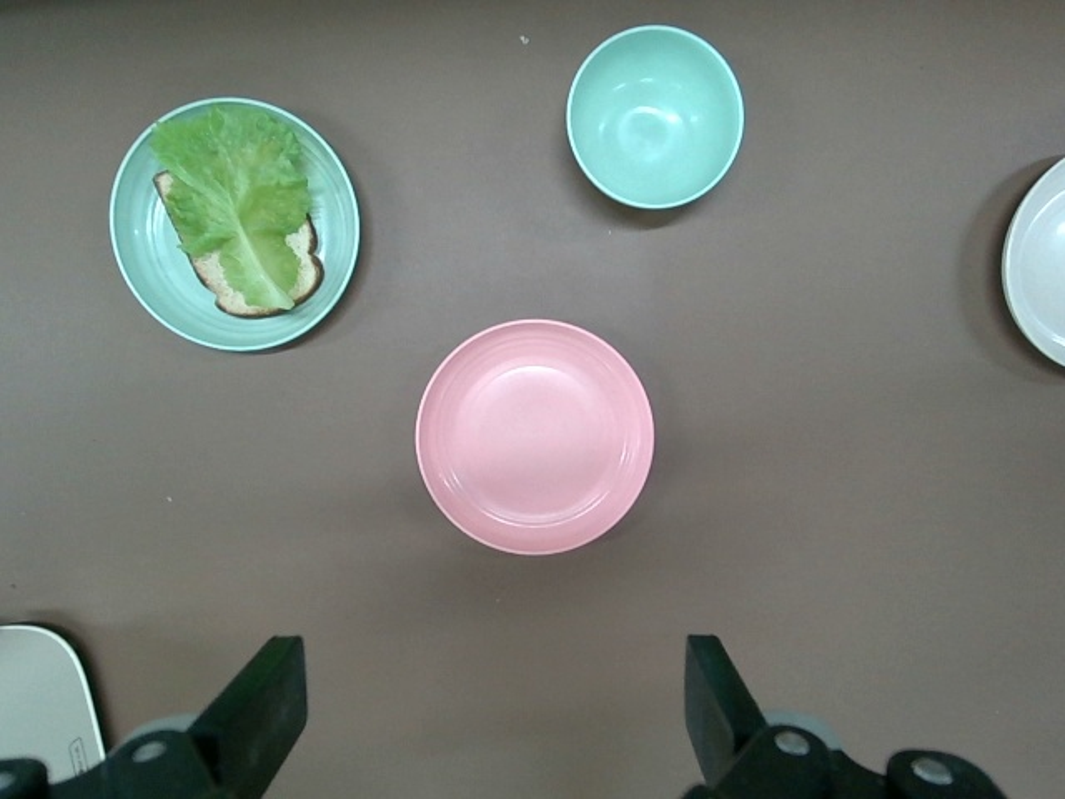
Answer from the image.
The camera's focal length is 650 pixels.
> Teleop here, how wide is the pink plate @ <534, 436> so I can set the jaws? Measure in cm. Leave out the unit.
19.7
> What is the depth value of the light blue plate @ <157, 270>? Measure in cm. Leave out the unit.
52.7
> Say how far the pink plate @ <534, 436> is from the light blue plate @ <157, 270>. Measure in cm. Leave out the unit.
34.2
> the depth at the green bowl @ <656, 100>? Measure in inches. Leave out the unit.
20.5
